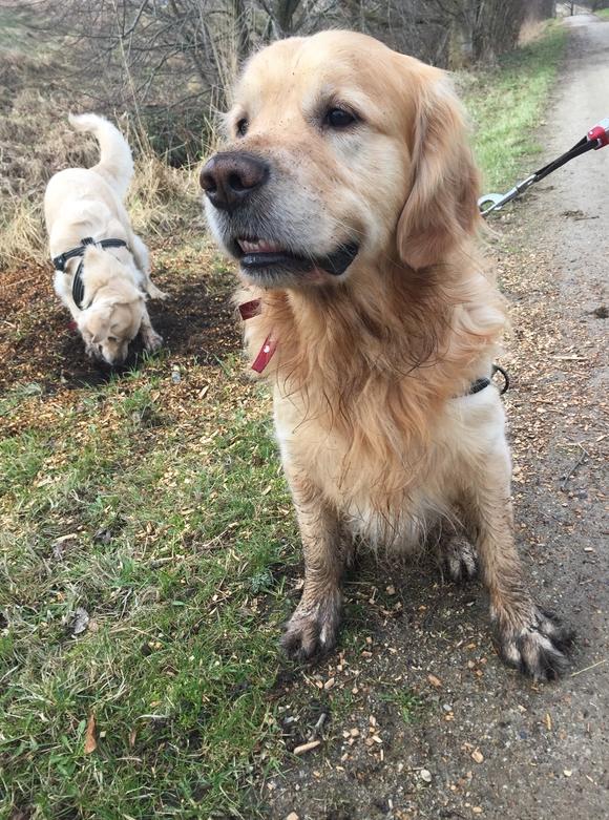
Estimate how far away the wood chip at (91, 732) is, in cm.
78.6
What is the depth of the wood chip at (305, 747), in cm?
76.1
